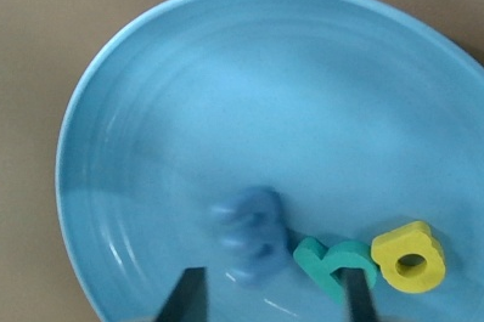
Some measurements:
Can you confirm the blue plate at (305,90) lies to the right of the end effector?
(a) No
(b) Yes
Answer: (b)
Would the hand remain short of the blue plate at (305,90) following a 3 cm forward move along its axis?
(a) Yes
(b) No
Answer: (b)
